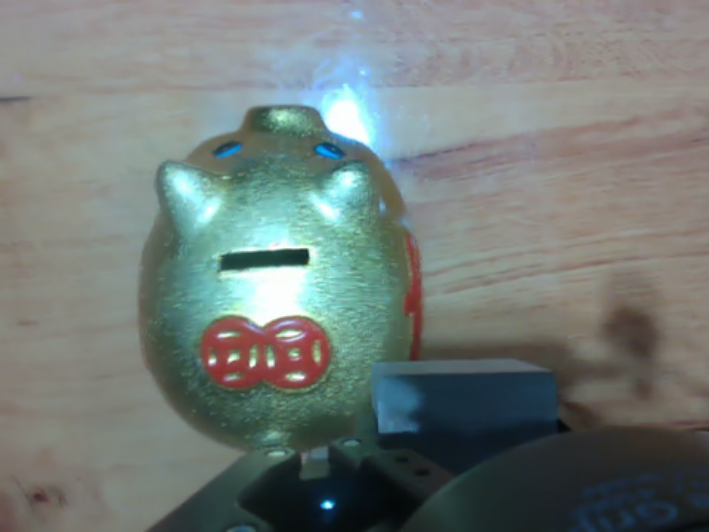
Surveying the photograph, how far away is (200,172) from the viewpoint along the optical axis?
268 mm

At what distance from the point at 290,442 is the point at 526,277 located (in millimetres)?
173

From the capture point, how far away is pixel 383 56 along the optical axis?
0.373 m

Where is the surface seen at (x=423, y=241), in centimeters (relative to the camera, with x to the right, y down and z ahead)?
(3.9, -1.4, 37.7)

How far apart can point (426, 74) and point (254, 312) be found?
7.36 inches

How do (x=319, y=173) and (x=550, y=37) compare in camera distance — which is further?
(x=550, y=37)

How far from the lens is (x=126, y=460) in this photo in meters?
0.385

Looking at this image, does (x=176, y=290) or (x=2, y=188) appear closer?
(x=176, y=290)

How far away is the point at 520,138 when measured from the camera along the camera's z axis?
37.4 cm

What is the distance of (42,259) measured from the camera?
1.247 ft

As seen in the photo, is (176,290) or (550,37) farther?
(550,37)

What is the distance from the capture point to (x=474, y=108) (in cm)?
37.3

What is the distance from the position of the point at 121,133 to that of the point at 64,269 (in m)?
0.084

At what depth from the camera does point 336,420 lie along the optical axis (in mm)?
277

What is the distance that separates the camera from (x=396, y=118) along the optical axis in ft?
1.227

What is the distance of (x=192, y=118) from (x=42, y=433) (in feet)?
0.661

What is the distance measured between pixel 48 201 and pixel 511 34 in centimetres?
27.7

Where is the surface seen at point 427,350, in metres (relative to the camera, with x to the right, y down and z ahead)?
(0.042, 0.048, 0.380)

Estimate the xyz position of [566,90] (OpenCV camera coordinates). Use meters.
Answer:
(0.117, -0.097, 0.373)

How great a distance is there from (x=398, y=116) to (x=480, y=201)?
67 millimetres

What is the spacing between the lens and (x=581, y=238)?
37.6 cm
